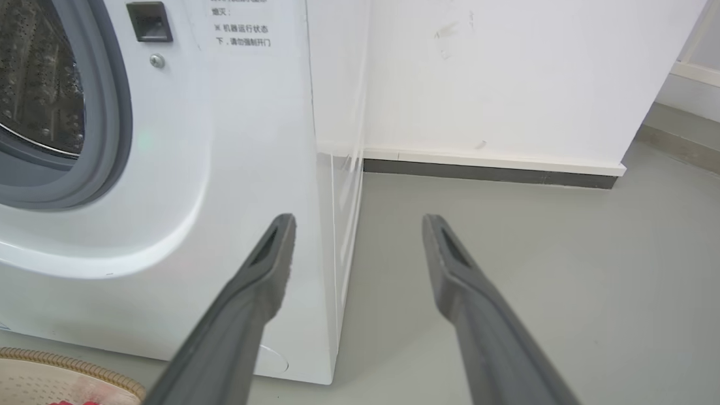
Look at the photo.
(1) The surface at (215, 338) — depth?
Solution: about 0.066 m
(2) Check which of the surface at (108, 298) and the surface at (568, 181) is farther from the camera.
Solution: the surface at (568, 181)
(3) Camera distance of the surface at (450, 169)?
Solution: about 0.892 m
